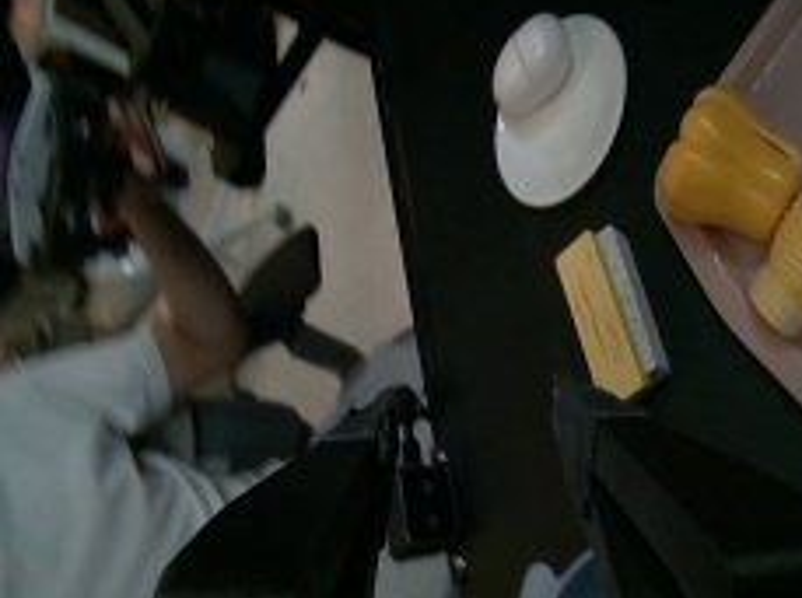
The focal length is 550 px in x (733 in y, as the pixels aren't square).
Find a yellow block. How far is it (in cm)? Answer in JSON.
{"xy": [611, 358], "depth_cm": 30.6}
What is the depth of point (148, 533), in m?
0.60
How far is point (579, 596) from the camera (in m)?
0.29
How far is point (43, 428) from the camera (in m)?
0.59
